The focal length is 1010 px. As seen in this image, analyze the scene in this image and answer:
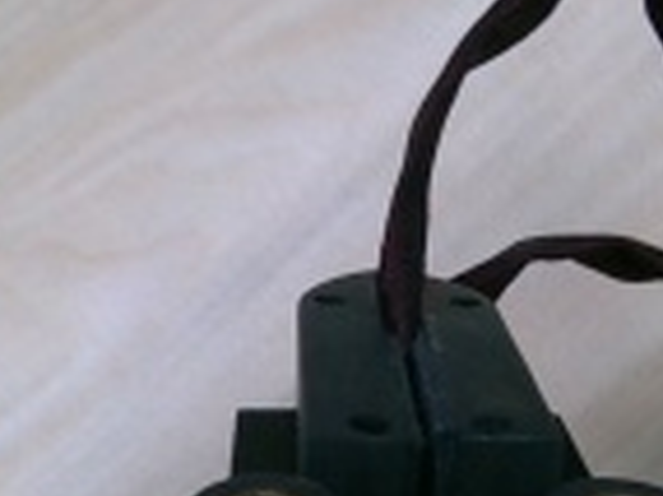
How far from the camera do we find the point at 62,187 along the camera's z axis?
201 millimetres

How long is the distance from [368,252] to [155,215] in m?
0.04

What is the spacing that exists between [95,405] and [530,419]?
0.379 ft

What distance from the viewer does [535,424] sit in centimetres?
8.7

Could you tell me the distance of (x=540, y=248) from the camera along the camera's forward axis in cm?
18.1

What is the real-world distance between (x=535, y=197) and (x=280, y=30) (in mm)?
61

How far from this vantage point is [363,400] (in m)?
0.09

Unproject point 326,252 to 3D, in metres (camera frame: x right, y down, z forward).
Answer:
(-0.001, 0.001, 0.188)

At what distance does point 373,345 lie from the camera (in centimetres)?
10.4

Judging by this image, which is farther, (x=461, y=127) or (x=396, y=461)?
(x=461, y=127)

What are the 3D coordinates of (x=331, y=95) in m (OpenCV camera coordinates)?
(0.000, -0.029, 0.199)

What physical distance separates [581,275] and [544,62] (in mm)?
42

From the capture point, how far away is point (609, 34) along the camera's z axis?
194 millimetres

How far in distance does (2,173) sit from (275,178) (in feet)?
0.18

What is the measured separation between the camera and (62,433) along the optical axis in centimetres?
18.3

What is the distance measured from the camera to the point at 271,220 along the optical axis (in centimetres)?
19.2

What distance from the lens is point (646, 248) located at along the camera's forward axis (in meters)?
0.18

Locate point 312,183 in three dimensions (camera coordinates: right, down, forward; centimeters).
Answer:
(-0.4, -1.2, 19.3)

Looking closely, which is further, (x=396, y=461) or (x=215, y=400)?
(x=215, y=400)
